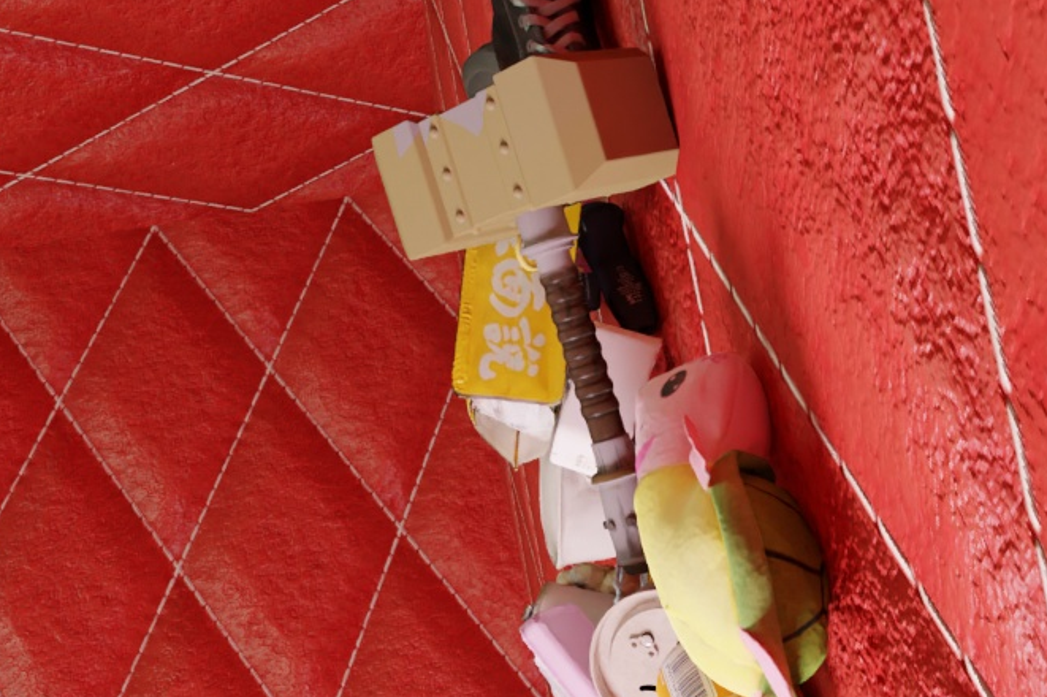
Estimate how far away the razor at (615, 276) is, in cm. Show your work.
Opposite edges: (598, 201), (634, 332)
Physical size across the line of sight ≈ 10.4 cm
Size in pixels = √((634 − 598)² + (332 − 201)²) = 136 px
Focal length ≈ 1450 px
Depth = focal length × physical size ÷ size in pixels = 1450 × 10.4 ÷ 136 = 110.9 cm
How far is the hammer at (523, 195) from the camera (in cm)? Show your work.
Opposite edges: (483, 88), (643, 570)
Physical size across the line of sight ≈ 33.1 cm
Size in pixels = √((643 − 483)² + (570 − 88)²) = 508 px
Depth = focal length × physical size ÷ size in pixels = 1450 × 33.1 ÷ 508 = 94.5 cm
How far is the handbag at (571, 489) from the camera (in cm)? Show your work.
Opposite edges: (569, 388), (598, 563)
Physical size across the line of sight ≈ 14.9 cm
Size in pixels = √((598 − 569)² + (563 − 388)²) = 177 px
Depth = focal length × physical size ÷ size in pixels = 1450 × 14.9 ÷ 177 = 122.1 cm
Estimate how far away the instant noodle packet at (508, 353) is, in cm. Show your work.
Opposite edges: (475, 247), (532, 461)
Physical size across the line of sight ≈ 17.2 cm
Size in pixels = √((532 − 475)² + (461 − 247)²) = 221 px
Depth = focal length × physical size ÷ size in pixels = 1450 × 17.2 ÷ 221 = 112.9 cm
